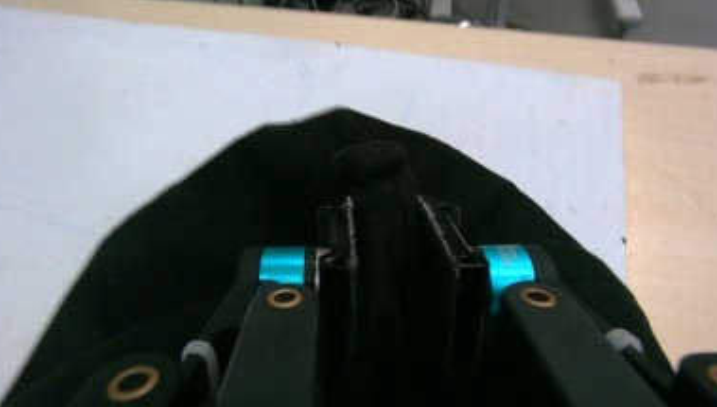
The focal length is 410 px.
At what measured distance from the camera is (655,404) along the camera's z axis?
49 mm

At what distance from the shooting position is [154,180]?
246 mm

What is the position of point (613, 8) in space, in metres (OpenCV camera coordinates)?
(0.823, -0.629, 1.361)

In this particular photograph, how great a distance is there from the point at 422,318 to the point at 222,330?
46mm

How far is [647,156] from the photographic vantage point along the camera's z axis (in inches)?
9.81

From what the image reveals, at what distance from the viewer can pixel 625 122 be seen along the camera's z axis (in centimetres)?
26.7

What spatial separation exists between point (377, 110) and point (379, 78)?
3.4 cm

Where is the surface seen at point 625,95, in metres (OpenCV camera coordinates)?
(0.178, -0.072, 0.281)

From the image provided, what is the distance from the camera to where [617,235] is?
0.668 ft

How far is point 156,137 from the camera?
0.887ft

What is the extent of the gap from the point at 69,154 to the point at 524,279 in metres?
0.297

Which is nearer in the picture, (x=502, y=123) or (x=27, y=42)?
(x=502, y=123)

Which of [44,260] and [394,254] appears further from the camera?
[44,260]

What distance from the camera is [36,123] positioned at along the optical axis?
28.9 centimetres

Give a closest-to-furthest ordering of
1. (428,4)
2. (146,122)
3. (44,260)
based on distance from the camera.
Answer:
(44,260), (146,122), (428,4)

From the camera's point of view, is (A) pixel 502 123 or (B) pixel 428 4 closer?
(A) pixel 502 123

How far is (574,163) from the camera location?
23.1 centimetres

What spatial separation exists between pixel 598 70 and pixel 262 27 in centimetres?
26.3

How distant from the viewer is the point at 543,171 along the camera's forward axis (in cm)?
22.9

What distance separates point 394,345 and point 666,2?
1.850 metres

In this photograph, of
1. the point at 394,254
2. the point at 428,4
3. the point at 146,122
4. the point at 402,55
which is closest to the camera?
the point at 394,254

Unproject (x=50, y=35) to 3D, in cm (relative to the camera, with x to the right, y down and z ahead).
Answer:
(-28.4, -15.5, 36.7)

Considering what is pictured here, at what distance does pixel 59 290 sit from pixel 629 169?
1.053ft
